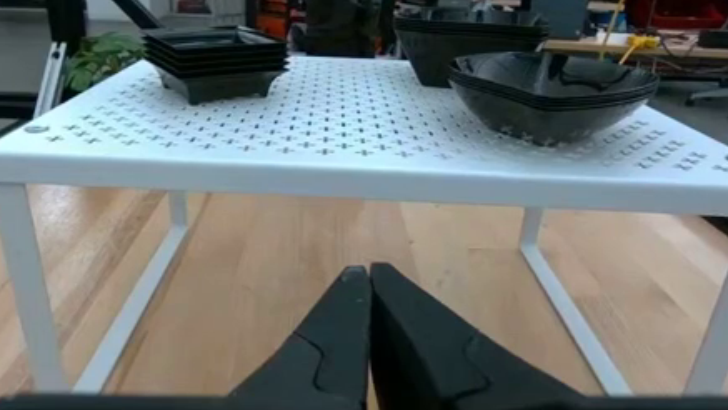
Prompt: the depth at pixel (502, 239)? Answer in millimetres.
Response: 496 millimetres.

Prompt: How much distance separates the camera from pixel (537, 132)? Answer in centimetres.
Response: 26.7 centimetres.

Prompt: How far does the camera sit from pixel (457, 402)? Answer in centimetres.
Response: 5.9 centimetres.

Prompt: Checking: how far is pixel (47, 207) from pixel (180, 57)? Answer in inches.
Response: 11.4 inches.

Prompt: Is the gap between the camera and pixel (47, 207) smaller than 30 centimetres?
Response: No.

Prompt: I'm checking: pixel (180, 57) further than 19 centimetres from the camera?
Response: Yes.

